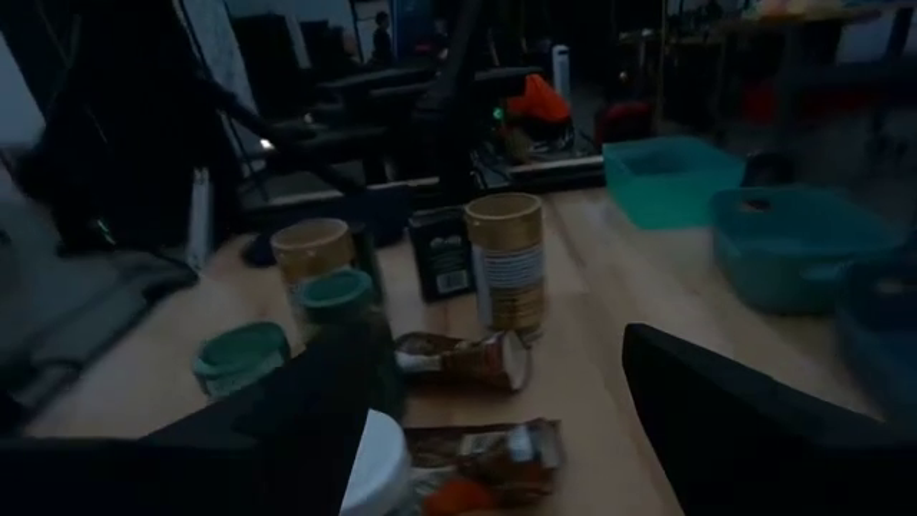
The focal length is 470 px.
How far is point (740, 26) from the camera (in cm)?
252.4
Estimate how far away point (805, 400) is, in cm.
6.8
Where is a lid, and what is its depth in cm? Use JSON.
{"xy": [335, 295], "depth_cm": 26.4}
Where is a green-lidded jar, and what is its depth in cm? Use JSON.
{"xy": [239, 356], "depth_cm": 22.1}
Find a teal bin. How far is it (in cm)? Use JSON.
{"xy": [791, 231], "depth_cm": 46.6}
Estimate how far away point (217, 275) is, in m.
0.588
